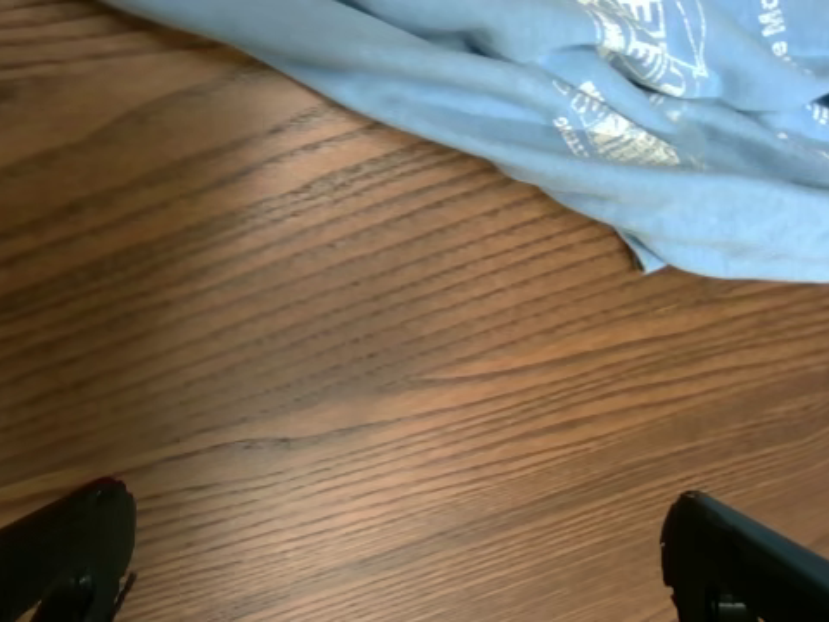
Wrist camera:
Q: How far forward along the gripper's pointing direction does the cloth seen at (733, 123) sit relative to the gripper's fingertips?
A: 16.3cm.
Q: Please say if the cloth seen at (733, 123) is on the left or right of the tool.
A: Right.
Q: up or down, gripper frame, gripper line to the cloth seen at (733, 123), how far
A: Up by 4.2cm.
